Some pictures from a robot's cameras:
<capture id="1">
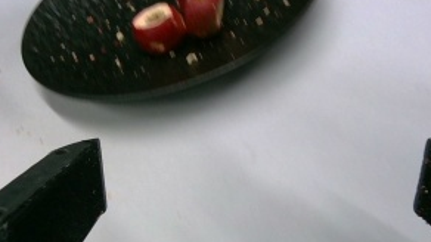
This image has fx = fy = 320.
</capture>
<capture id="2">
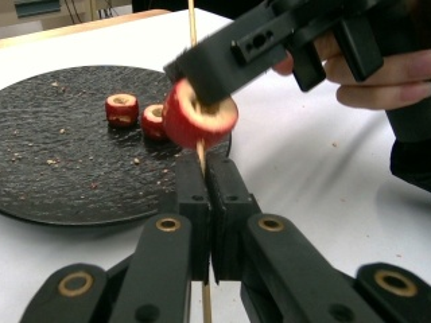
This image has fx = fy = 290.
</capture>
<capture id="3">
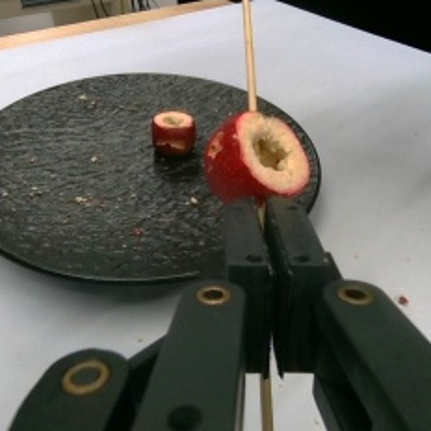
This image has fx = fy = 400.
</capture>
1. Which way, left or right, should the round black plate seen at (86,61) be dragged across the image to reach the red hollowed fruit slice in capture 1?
right
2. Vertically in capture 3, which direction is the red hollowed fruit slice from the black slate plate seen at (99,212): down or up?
up
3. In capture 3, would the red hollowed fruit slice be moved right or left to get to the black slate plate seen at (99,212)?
left
